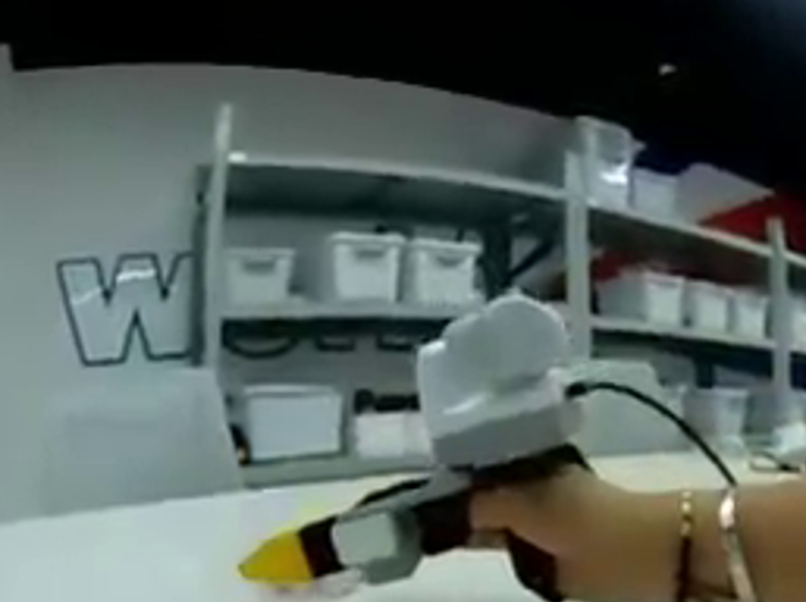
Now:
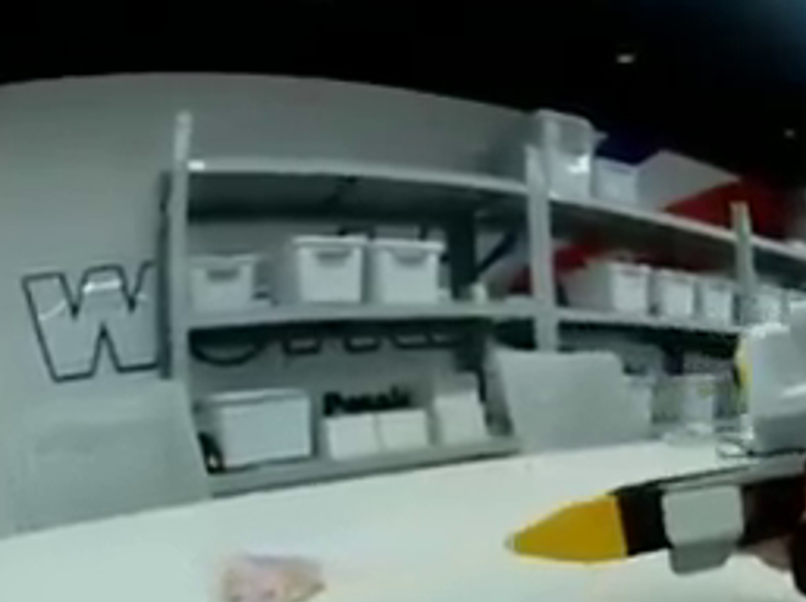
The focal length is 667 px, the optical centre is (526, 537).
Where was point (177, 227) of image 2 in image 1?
[214, 218]
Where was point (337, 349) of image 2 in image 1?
[370, 347]
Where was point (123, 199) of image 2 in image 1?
[161, 188]
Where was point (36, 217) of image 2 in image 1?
[72, 202]
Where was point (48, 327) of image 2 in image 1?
[80, 312]
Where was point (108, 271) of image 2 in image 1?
[143, 259]
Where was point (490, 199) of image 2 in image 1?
[529, 204]
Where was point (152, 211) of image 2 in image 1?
[189, 201]
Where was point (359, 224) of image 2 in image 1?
[396, 223]
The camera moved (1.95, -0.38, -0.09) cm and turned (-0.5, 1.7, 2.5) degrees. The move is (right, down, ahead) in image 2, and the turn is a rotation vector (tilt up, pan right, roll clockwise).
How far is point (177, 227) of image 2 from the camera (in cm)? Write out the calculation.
Same point in image 1: (214, 218)
Lens distortion: too large to triangulate
Depth ≈ 181.6 cm
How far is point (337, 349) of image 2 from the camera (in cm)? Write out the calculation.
Same point in image 1: (370, 347)
Lens distortion: too large to triangulate
Depth ≈ 285.8 cm
